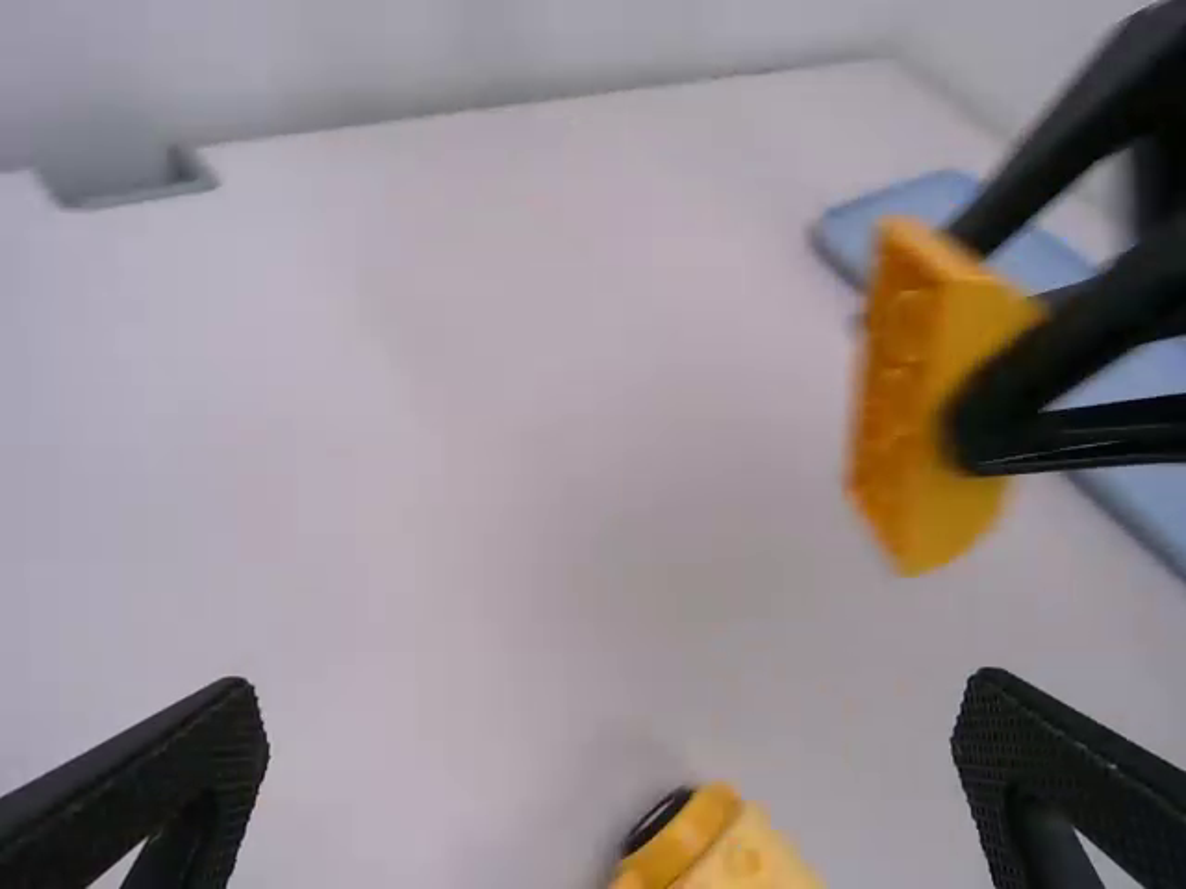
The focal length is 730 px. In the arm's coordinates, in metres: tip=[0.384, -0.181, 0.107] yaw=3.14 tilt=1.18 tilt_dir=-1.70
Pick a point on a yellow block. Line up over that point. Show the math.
Yellow block: at (946, 313)
Where the gripper would land: below the picture
Offset right in the picture ≈ 0.044 m
Offset up in the picture ≈ 0.054 m
Picture right, in the arm's axes = (cos(yaw), sin(yaw)) = (cos(3.14), sin(3.14)) = (-1.000, 0.002)
Picture up, in the arm's axes = (-sin(yaw), cos(yaw)) = (-0.002, -1.000)
Move = offset right · picture right + offset up · picture up = 0.044 · (-1.000, 0.002) + 0.054 · (-0.002, -1.000) = (-0.044, -0.054) m
Goal = tip + move = (0.384, -0.181) + (-0.044, -0.054) = (0.340, -0.235) m
Distance to move = √((-0.044)² + (-0.054)²) = 0.070 m
Lined up to begin with (within 0.02 m)? 0.070 ≥ 0.02, so no
